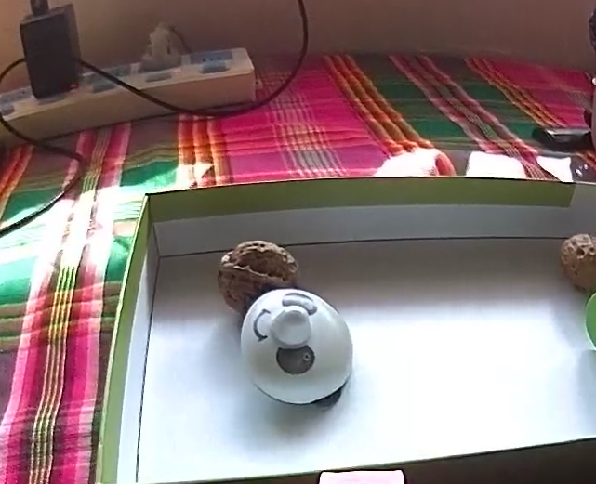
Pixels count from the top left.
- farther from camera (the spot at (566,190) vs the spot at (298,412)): The spot at (566,190)
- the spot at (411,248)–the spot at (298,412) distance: 10.8cm
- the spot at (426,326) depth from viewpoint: 22.4cm
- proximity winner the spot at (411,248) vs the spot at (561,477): The spot at (561,477)
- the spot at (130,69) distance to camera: 44.5cm
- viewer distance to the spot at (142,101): 41.1cm
